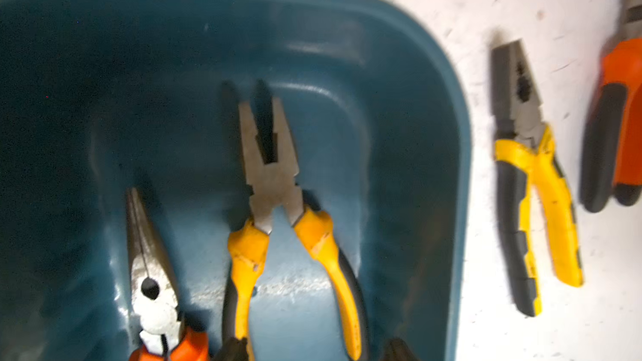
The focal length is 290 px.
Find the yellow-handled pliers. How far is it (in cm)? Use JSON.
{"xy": [524, 145], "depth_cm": 17.5}
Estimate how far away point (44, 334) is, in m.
0.105
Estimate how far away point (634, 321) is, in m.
0.261
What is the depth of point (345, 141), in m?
0.160
